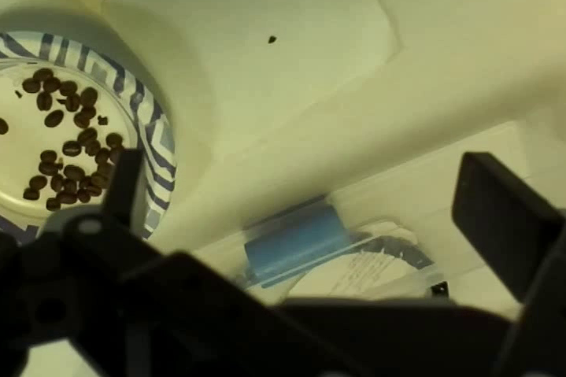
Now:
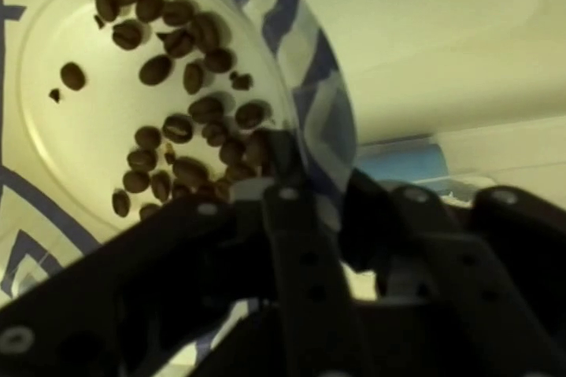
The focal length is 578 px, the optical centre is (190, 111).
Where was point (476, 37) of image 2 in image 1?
[339, 94]
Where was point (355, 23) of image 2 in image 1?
[218, 107]
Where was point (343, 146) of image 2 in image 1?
moved
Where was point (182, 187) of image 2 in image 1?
moved
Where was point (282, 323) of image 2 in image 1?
on the gripper
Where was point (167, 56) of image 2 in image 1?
moved
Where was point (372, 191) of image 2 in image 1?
on the gripper
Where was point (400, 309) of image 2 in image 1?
on the gripper
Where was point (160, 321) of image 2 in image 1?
on the gripper
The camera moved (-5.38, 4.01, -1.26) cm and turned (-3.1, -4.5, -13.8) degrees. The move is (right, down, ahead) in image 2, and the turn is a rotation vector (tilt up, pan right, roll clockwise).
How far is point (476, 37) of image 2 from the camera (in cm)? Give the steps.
In image 1: (339, 94)
Lens distortion: small
With the camera's turn undone = (339, 94) rotated by (3.1, 4.5, 13.8) degrees = (392, 105)
Shift in x = 392 - 476 = -84 px
Pixels from centre = 392 - 190 = 202 px
Depth = (focal length * move right - pixels from centre * move ahead) / shift = (578 * (-5.38) - 202 * (-1.26)) / (-84) = (-3109.64 - (-254.52)) / (-84) = -2855.12 / (-84) = 34.0 cm
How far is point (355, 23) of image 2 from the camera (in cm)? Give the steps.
In image 1: (218, 107)
Lens distortion: small
With the camera's turn undone = (218, 107) rotated by (3.1, 4.5, 13.8) degrees = (267, 88)
Shift in x = 267 - 355 = -88 px
Pixels from centre = 267 - 190 = 77 px
Depth = (focal length * move right - pixels from centre * move ahead) / shift = (578 * (-5.38) - 77 * (-1.26)) / (-88) = (-3109.64 - (-97.02)) / (-88) = -3012.62 / (-88) = 34.2 cm
